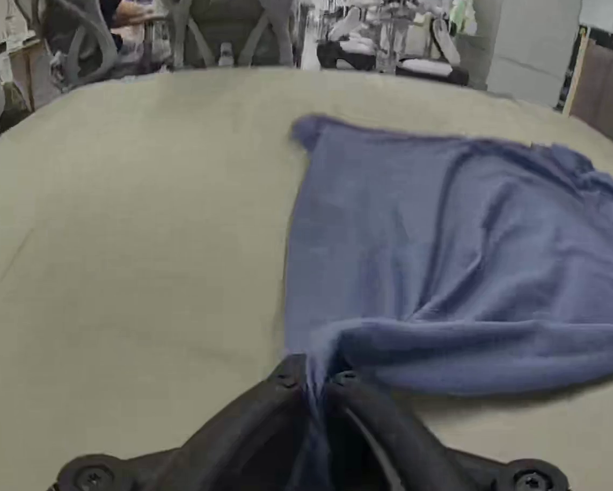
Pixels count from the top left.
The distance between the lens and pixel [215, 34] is 83.3 cm.
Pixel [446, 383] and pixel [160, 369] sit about 15.5 cm from each other.
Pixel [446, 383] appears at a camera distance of 13.4 cm.
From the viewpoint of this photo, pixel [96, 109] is 54.2 cm away.
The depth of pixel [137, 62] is 116.9 cm.
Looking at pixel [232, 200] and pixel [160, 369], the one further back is pixel [232, 200].
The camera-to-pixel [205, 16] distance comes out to 78.9 cm.
